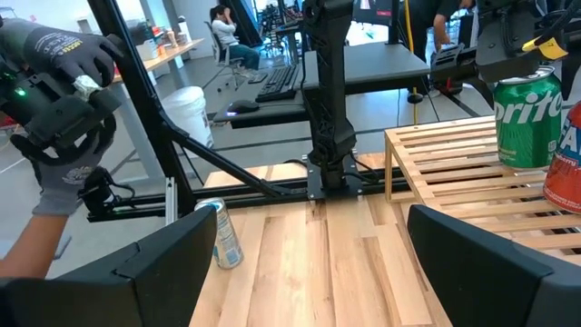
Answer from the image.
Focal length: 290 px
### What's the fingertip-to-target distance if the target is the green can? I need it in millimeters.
About 362 mm straight-line.

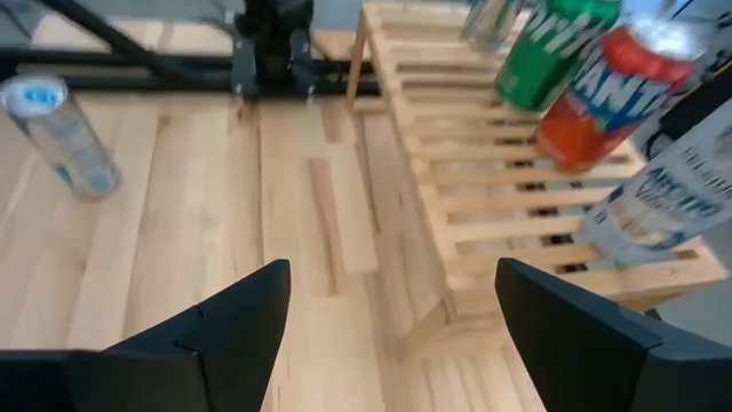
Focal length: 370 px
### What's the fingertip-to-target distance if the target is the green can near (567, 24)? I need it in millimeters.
About 300 mm straight-line.

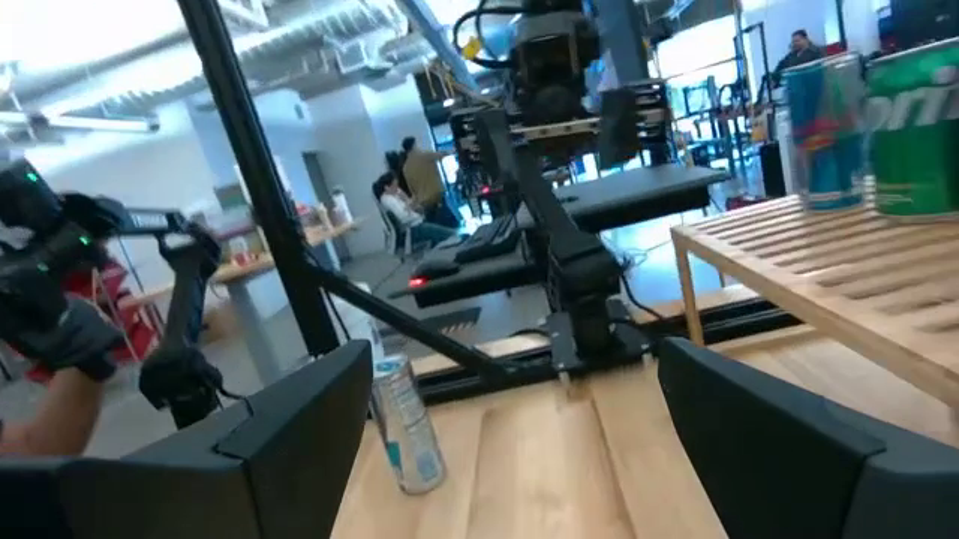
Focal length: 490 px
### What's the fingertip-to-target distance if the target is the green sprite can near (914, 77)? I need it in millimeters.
About 394 mm straight-line.

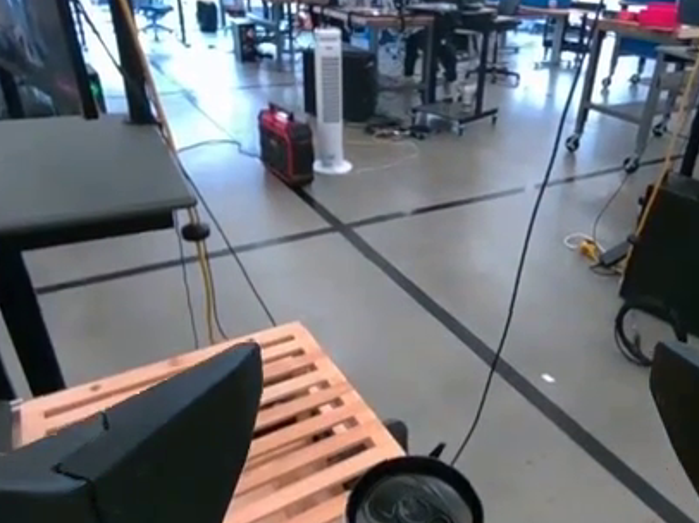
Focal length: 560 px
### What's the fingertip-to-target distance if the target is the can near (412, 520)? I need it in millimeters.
About 133 mm straight-line.

